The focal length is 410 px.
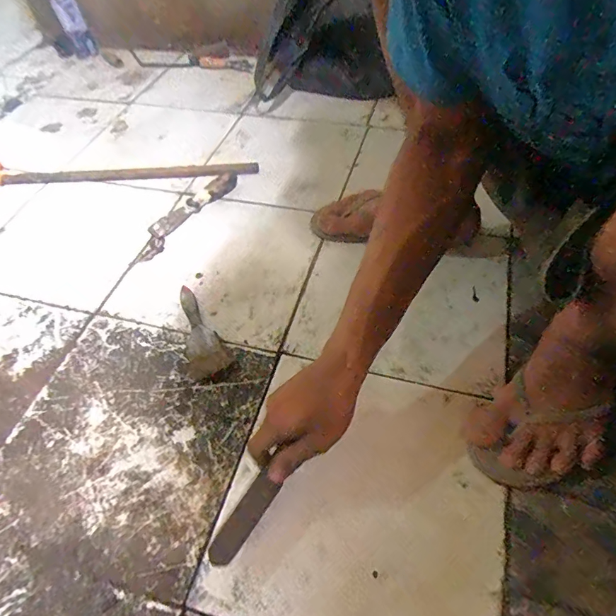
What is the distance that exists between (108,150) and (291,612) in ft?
3.117

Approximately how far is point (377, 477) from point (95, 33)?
1.503 meters

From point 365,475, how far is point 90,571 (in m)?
0.308

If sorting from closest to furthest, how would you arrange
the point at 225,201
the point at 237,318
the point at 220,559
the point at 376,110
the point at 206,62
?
the point at 220,559
the point at 237,318
the point at 225,201
the point at 376,110
the point at 206,62

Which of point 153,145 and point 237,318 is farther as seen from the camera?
point 153,145

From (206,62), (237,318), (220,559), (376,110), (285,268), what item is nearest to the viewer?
(220,559)

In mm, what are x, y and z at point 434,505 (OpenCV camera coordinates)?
(140, 219, 442)

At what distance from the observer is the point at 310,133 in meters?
0.905

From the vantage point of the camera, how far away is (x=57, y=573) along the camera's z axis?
421 millimetres

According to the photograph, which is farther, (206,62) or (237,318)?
(206,62)

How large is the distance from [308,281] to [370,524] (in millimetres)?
354

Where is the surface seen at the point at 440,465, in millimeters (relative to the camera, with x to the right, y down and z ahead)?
(154, 184, 467)

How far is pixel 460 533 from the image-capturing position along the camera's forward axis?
422 mm

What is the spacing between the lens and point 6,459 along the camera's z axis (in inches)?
19.64

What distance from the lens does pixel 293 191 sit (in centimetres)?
78.6

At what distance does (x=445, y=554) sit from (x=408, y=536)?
0.040 meters

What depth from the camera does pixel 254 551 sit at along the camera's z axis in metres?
0.417

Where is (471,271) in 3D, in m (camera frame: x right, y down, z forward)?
(0.249, -0.055, 0.619)

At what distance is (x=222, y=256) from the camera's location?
701mm

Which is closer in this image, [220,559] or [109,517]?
[220,559]

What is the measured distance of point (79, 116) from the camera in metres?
1.049

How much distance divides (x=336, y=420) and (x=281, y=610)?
19.3cm

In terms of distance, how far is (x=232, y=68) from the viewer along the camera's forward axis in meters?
1.115
